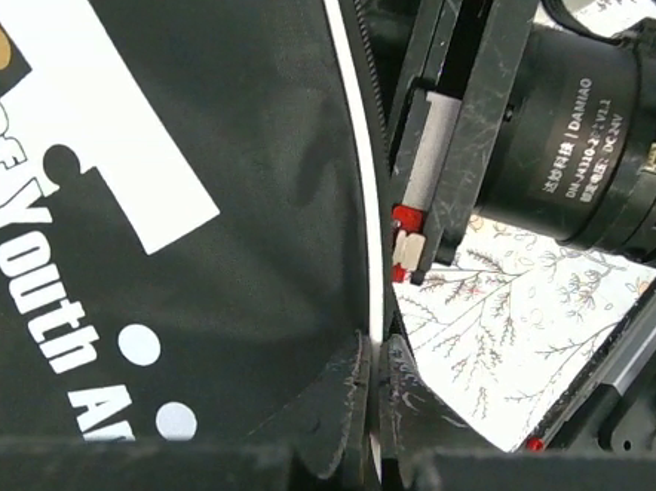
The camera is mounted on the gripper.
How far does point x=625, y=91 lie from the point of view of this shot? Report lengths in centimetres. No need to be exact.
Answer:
14 cm.
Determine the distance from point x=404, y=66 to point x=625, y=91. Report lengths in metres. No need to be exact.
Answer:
0.06 m.
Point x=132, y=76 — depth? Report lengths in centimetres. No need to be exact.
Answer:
16 cm.
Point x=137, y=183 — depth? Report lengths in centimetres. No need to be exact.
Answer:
16 cm.
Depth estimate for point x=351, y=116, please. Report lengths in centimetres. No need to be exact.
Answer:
14 cm.
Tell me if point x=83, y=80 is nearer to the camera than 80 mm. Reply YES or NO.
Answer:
NO.
